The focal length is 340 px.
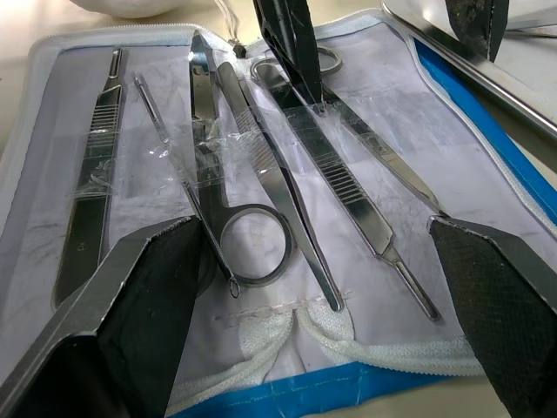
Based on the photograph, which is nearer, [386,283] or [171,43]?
[386,283]

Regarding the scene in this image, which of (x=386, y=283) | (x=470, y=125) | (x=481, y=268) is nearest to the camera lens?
(x=481, y=268)

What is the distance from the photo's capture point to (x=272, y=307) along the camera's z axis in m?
0.095

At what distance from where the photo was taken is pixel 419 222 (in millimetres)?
109

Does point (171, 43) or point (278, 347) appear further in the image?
point (171, 43)

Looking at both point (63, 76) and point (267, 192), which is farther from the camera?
point (63, 76)

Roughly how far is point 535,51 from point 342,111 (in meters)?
0.109

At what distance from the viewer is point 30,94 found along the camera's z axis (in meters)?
0.144

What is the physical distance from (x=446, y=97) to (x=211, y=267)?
0.119 metres

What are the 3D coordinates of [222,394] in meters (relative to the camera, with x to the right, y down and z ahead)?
(-0.013, 0.044, 0.080)

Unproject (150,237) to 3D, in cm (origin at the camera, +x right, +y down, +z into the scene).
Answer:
(-2.7, 0.6, 7.2)

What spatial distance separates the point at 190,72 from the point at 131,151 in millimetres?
52

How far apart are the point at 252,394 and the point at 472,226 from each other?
0.066 metres

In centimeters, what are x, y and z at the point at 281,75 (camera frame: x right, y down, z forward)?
(0.2, -6.0, 15.6)

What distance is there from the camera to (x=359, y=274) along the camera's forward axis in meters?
0.099

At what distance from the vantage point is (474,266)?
77 mm

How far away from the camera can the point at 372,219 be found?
0.110m

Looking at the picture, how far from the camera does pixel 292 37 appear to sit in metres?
0.130

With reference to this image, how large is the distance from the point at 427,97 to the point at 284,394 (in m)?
0.129

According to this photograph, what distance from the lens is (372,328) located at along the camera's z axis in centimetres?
8.9

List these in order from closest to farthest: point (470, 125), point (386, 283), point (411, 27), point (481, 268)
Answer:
1. point (481, 268)
2. point (386, 283)
3. point (470, 125)
4. point (411, 27)

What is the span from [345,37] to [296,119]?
3.02 inches

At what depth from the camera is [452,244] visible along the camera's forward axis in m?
0.084
